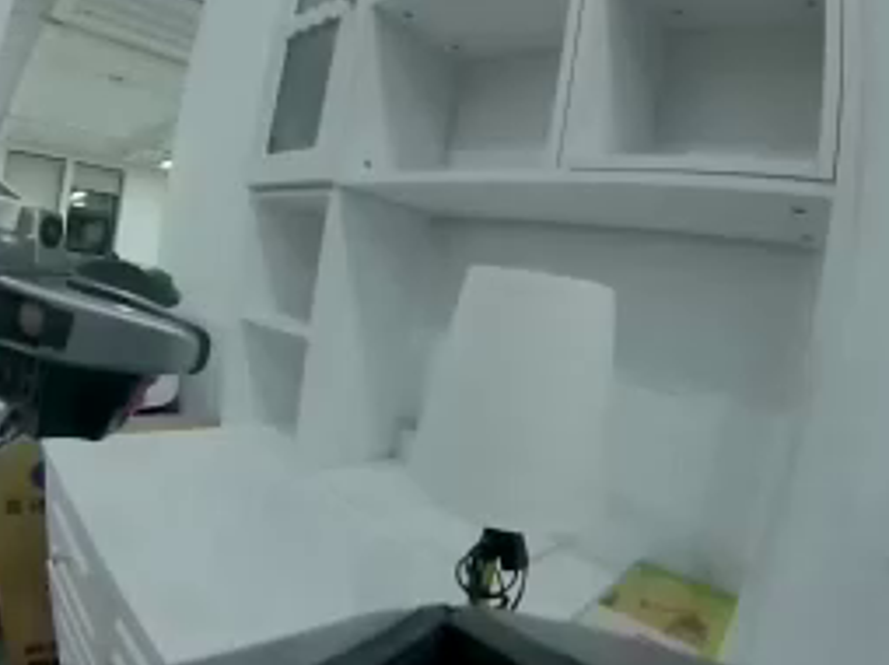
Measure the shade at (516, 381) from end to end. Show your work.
Real size ≈ 17.0 cm
Edge pixels: (493, 523), (534, 275)
Apparent size = √((534 - 493)² + (523 - 275)²) = 251 px
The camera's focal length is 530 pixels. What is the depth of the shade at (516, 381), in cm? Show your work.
Distance = focal length × real size / apparent size = 530 × 17.0 / 251 = 35.9 cm
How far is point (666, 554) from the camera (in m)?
0.75
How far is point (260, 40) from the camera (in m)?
1.55
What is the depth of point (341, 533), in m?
0.70
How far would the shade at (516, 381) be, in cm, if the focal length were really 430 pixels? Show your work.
Distance = focal length × real size / apparent size = 430 × 17.0 / 251 = 29.1 cm
